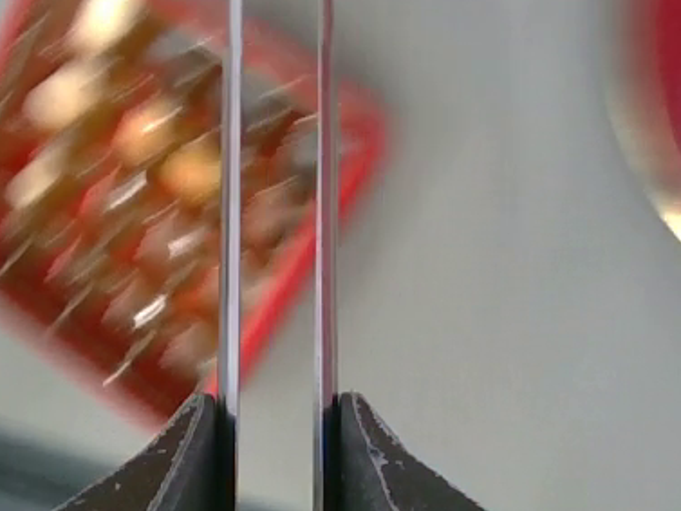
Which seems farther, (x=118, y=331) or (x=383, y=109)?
(x=118, y=331)

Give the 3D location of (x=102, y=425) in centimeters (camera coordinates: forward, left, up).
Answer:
(41.5, 14.5, -10.3)

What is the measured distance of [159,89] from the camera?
36.4 centimetres

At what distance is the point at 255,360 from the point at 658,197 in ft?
0.70

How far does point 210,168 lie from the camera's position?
1.170 ft

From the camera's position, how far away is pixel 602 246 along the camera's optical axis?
341mm

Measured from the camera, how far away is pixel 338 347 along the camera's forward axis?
0.38m

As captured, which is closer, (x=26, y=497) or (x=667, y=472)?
(x=667, y=472)

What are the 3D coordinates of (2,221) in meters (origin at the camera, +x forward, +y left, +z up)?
(0.398, 0.195, 0.020)

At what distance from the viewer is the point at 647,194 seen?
33.5 cm

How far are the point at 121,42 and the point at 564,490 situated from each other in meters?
0.32

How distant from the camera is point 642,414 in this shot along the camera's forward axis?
343mm

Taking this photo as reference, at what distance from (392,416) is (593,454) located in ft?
0.33

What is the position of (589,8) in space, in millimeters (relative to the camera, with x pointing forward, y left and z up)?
(334, -112, 111)

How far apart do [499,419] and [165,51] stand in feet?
0.82

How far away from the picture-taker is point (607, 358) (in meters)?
0.34

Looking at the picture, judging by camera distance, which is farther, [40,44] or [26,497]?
[26,497]

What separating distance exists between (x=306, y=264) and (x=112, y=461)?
190 mm

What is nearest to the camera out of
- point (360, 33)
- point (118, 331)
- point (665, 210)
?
point (665, 210)

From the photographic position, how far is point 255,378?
1.275 feet

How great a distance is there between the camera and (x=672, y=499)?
343mm

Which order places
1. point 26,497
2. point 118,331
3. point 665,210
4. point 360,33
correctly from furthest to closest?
point 26,497 → point 118,331 → point 360,33 → point 665,210

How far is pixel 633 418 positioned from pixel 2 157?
353 mm
